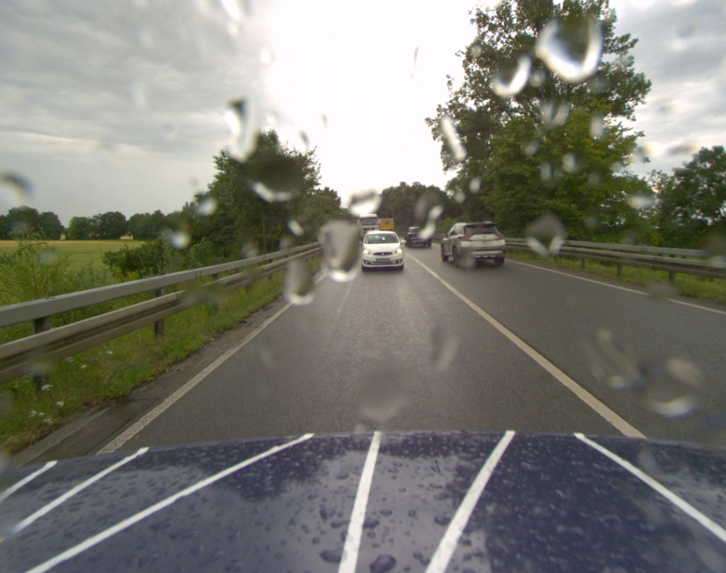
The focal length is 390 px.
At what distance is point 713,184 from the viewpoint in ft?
92.9

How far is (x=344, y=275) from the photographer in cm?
1437

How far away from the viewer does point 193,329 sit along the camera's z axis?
6.78m

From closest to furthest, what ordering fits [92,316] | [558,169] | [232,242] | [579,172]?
[92,316], [579,172], [558,169], [232,242]

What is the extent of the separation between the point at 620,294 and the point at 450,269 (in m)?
6.62

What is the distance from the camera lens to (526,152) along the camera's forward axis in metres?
22.4

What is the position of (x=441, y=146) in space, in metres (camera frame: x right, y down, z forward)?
(9.66, -17.27, 46.12)

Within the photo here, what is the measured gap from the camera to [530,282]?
36.5 ft

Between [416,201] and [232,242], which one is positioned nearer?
[232,242]

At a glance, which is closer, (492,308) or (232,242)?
(492,308)

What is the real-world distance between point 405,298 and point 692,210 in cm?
3769

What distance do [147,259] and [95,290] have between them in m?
20.0

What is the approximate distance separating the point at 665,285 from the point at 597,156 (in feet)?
47.4

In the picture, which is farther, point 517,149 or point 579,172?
point 517,149

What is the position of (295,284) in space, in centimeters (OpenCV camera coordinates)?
(-203, -8, 1182)

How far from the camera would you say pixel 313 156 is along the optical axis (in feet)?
88.3

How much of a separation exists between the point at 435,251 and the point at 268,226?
11480mm

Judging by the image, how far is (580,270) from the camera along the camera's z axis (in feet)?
42.5

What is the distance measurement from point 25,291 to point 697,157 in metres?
41.0

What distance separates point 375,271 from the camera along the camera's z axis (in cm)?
1523

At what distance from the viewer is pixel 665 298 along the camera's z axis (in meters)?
8.33

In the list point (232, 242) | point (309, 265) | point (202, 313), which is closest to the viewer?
point (202, 313)

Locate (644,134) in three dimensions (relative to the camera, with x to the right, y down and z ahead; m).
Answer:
(14.14, -7.64, 18.31)
